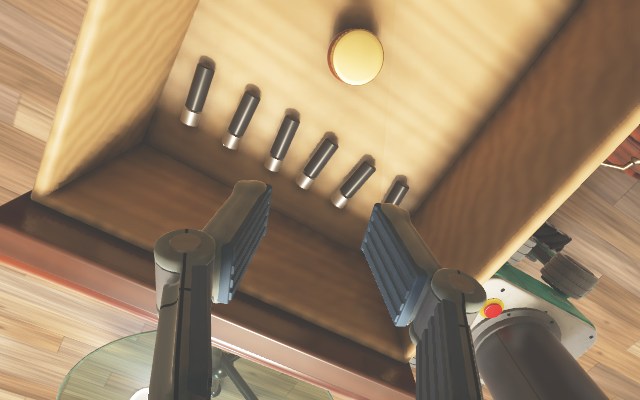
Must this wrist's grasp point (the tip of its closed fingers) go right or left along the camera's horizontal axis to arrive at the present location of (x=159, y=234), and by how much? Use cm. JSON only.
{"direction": "left", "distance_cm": 9.9}

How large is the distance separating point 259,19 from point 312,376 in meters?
0.257

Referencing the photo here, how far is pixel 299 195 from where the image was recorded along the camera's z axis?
0.317m

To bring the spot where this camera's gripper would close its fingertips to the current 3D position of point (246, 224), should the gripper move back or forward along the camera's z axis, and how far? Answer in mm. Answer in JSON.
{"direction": "back", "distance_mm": 25}

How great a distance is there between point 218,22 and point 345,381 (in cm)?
27.2

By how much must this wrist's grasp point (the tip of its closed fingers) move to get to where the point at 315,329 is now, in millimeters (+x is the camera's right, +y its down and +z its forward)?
(-3, 76, 101)

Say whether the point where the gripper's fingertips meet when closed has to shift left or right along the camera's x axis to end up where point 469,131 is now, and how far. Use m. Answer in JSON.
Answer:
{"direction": "right", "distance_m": 0.132}

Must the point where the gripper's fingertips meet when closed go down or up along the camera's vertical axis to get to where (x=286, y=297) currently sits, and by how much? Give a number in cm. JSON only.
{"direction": "down", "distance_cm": 5.3}

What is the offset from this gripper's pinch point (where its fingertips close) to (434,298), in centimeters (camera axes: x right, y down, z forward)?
(3.3, 1.6, -3.1)

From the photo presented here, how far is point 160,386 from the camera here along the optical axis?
62 millimetres

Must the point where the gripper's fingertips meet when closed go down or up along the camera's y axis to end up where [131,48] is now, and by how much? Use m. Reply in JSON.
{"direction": "up", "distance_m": 0.097}

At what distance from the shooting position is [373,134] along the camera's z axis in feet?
0.968

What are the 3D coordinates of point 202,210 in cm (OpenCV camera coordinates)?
(-8.9, 0.8, 25.6)

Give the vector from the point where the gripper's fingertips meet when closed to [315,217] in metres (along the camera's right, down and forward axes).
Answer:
(-0.004, 0.005, 0.200)

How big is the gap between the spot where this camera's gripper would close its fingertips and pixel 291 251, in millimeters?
156

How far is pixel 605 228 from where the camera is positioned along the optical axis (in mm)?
1047

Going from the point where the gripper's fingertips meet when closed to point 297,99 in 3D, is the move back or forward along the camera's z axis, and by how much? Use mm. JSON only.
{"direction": "forward", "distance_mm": 154}

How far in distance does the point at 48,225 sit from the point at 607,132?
1.011 feet

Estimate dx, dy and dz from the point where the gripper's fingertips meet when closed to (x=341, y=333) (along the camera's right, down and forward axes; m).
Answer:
(0.015, 0.080, 0.106)

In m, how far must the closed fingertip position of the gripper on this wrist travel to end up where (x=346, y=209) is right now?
0.199
